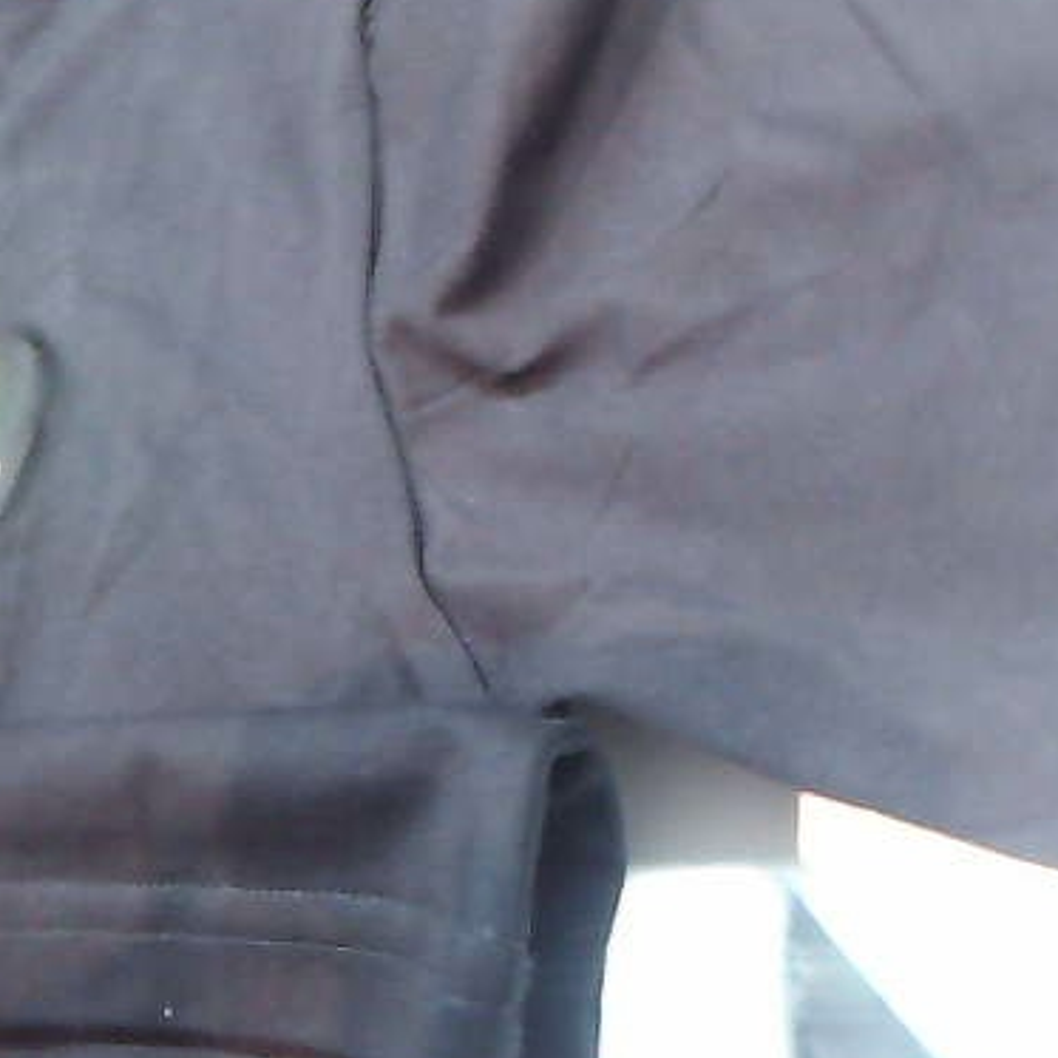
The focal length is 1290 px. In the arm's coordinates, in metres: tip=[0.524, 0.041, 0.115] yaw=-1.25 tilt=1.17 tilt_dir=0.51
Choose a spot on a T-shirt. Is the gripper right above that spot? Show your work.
T-shirt: pixel (228, 319)
Going straight down, the gripper lands at: (653, 1044)
Gap right in the picture: about -0.070 m
Gap up in the picture: about 0.120 m
Picture right, in the arm's axes = (cos(yaw), sin(yaw)) = (cos(-1.25), sin(-1.25)) = (0.315, -0.949)
Picture up, in the arm's axes = (-sin(yaw), cos(yaw)) = (0.949, 0.315)
Move = gap right * picture right + gap up * picture up = -0.070 * (0.315, -0.949) + 0.120 * (0.949, 0.315) = (0.092, 0.104) m
Goal = tip + move = (0.524, 0.041) + (0.092, 0.104) = (0.616, 0.145) m
Length of the move = sqrt(0.092^2 + 0.104^2) = 0.139 m
Lined up (within 0.02 m)? 0.139 >= 0.02, so no
